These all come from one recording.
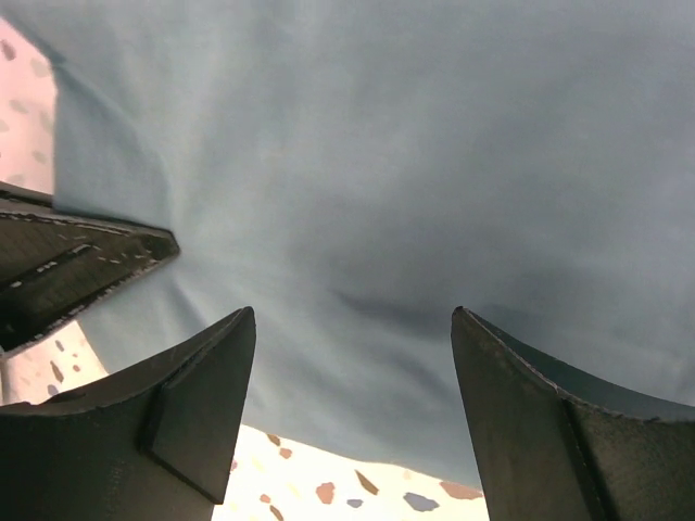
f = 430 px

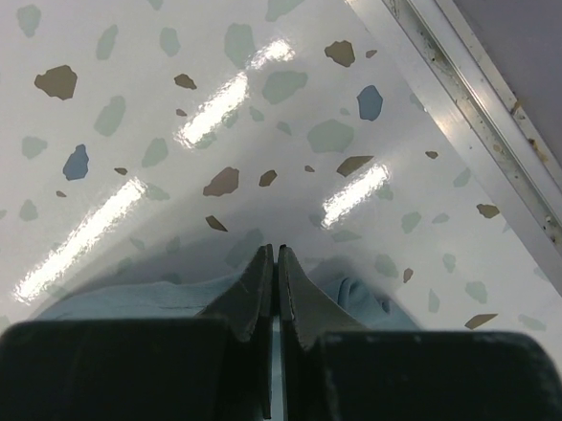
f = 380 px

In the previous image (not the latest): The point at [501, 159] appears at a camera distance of 14.8 centimeters.
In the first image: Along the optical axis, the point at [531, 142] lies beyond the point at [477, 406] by 2.6 centimeters.
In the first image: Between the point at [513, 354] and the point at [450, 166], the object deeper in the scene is the point at [450, 166].
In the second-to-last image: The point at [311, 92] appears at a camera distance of 16.5 centimeters.
